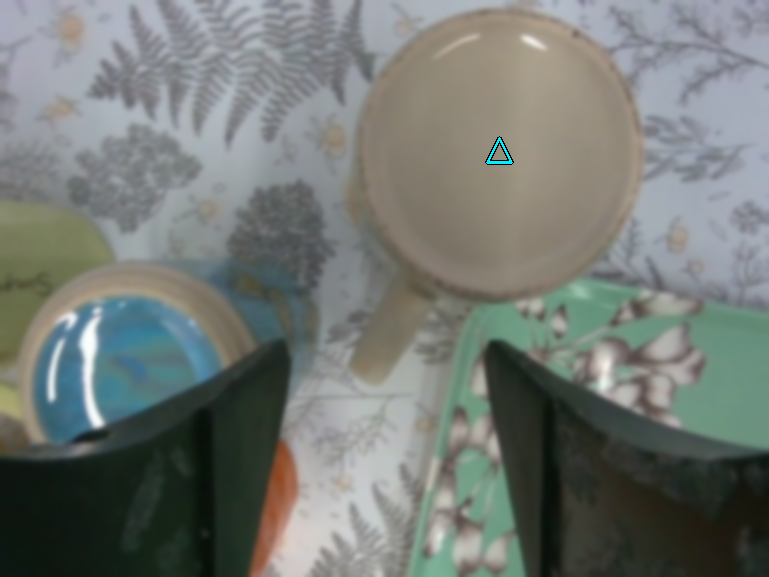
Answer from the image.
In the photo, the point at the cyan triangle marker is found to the right of the gripper.
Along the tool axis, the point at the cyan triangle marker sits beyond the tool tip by 18 mm.
